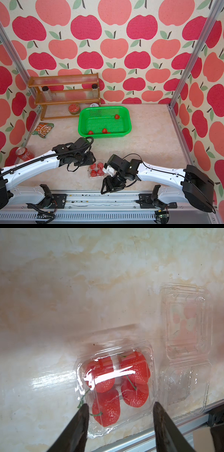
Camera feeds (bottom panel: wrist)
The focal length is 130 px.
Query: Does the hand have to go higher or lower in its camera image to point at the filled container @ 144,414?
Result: Should be down.
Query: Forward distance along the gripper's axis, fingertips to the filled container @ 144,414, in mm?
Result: Still 81 millimeters.
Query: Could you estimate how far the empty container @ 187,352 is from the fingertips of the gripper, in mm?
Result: Approximately 192 millimeters.
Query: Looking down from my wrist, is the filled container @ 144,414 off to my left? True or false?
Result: False
